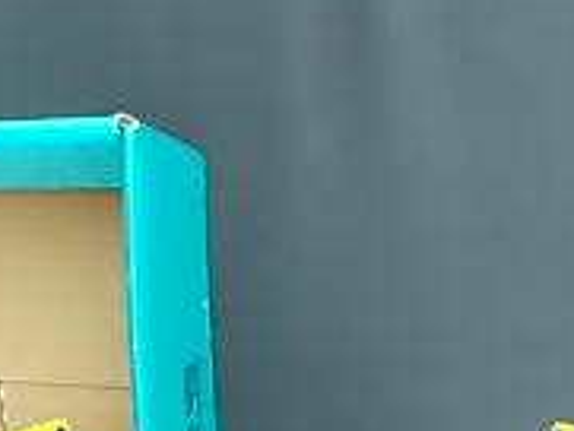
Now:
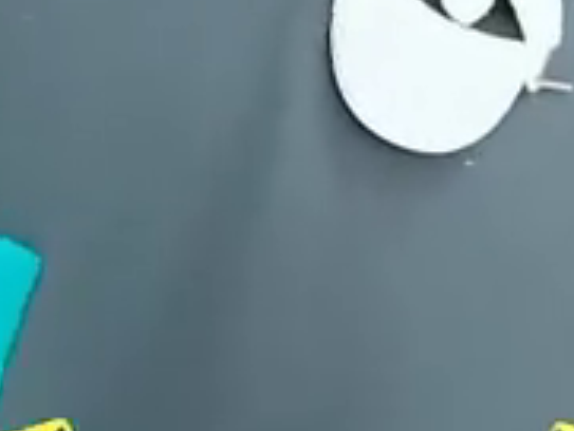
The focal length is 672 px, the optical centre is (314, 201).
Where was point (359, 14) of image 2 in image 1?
out of view
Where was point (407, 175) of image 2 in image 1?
out of view
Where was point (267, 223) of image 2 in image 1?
[396, 35]
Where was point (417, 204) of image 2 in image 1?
out of view
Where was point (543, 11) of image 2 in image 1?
out of view
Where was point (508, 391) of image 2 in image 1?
out of view
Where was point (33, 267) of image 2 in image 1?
[200, 160]
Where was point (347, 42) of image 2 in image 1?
out of view
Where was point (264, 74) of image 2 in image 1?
out of view
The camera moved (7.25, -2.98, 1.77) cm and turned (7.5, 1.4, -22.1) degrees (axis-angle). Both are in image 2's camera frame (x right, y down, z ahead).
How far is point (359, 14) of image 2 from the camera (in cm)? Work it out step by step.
Same point in image 1: out of view, so can't triangulate
Depth: about 28.3 cm
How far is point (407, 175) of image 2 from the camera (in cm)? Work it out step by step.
Same point in image 1: out of view, so can't triangulate
Depth: about 31.1 cm
